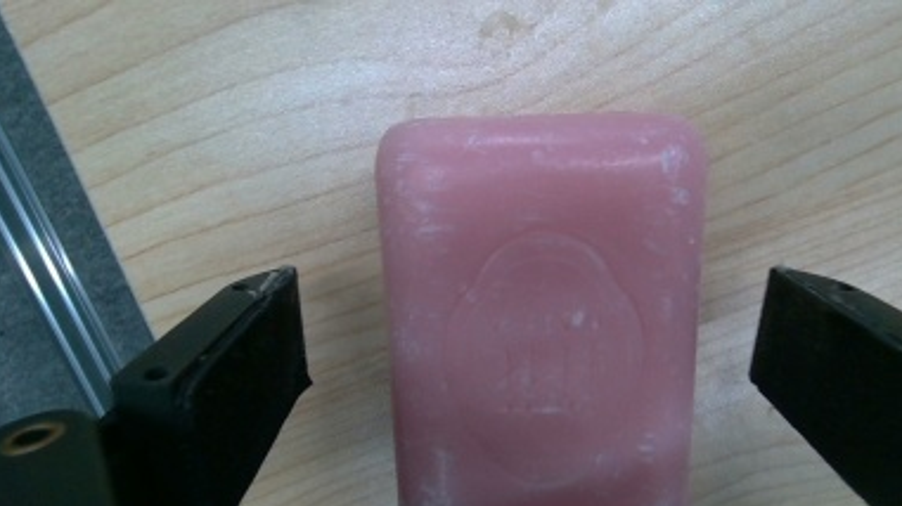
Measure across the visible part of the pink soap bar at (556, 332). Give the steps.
Actual size ≈ 4.7 cm
Edges: (391, 332), (694, 332)
Apparent size = 694 - 391 = 303 px
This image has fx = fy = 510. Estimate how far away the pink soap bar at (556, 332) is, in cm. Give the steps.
Depth = focal length × actual size / apparent size = 510 × 4.7 / 303 = 7.9 cm
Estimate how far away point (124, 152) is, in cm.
10.7
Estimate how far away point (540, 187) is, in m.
0.079
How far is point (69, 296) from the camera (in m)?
0.863
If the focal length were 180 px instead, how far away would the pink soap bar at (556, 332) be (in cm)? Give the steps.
Depth = focal length × actual size / apparent size = 180 × 4.7 / 303 = 2.8 cm
